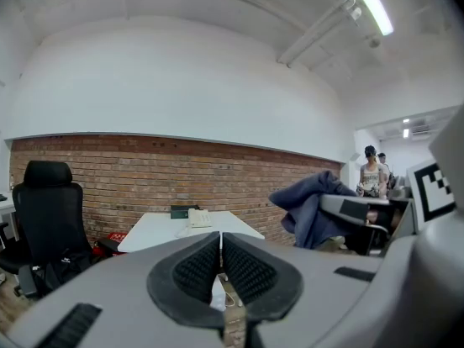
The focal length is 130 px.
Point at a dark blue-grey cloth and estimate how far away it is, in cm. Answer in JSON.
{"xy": [303, 219], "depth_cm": 16.6}
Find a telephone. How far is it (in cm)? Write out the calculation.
Location: (199, 218)
Edge pixels: (188, 218), (210, 218)
Size in pixels = 210 - 188 = 22 px
True size ≈ 16.2 cm
Depth = focal length * true size / size in pixels = 130 * 16.2 / 22 = 95.7 cm
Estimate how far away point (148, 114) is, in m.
0.94
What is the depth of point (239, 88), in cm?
121.2
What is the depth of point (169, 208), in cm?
110.3
